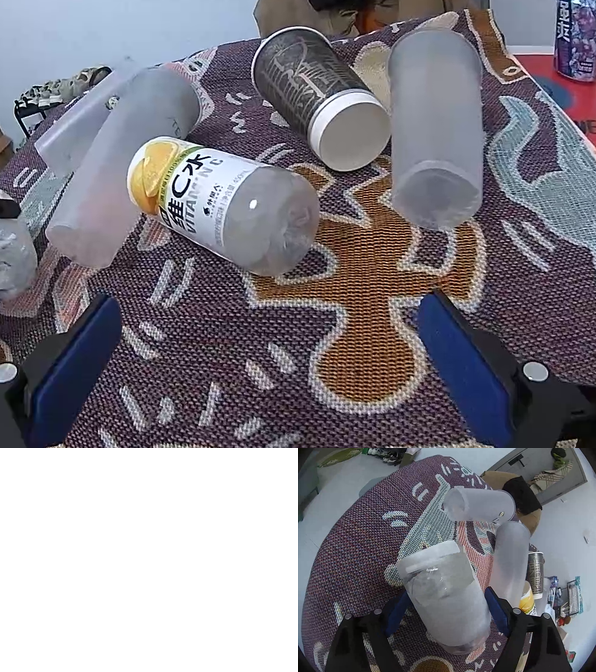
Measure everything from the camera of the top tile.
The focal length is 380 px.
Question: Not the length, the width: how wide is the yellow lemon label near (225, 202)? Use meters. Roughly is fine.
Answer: Roughly 0.06 meters.

